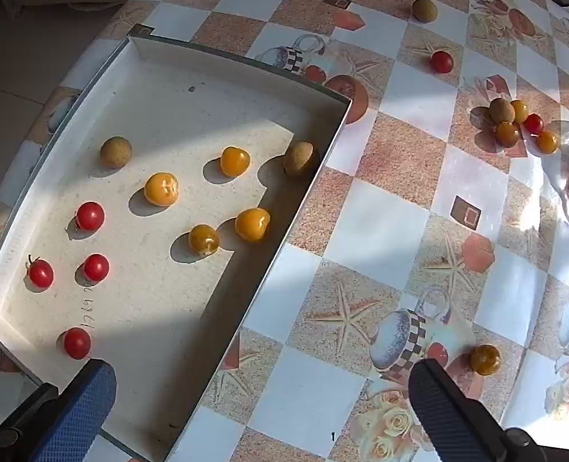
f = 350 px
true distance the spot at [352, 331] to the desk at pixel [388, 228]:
79 mm
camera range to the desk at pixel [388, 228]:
249 mm
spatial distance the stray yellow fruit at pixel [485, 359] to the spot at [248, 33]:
342 mm
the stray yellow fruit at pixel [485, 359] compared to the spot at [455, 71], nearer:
the stray yellow fruit at pixel [485, 359]
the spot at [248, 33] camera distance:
298 mm
